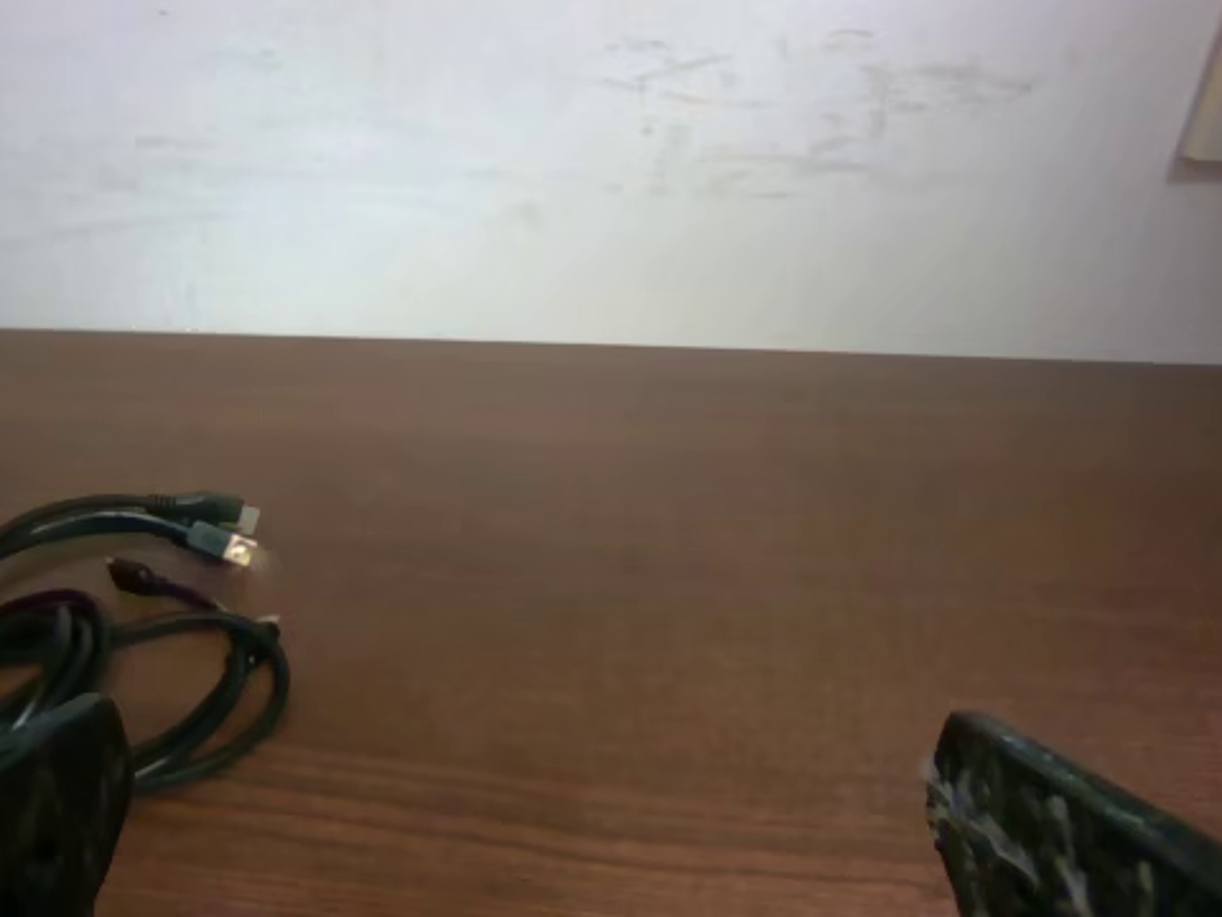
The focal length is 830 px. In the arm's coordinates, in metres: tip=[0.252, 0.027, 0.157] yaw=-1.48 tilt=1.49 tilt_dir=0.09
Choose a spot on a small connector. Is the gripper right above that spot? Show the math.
Small connector: pixel (217, 543)
Spot straight below the gripper: below the image
Error right in the image ≈ -0.154 m
Error up in the image ≈ 0.253 m
Image right, in the arm's axes = (cos(yaw), sin(yaw)) = (cos(-1.48), sin(-1.48)) = (0.091, -0.996)
Image up, in the arm's axes = (-sin(yaw), cos(yaw)) = (0.996, 0.091)
Move = error right × image right + error up × image up = -0.154 × (0.091, -0.996) + 0.253 × (0.996, 0.091) = (0.238, 0.176) m
New position = tip + move = (0.252, 0.027) + (0.238, 0.176) = (0.490, 0.203) m
Length of the move = √(0.238² + 0.176²) = 0.296 m
Lined up (within 0.02 m)? 0.296 ≥ 0.02, so no
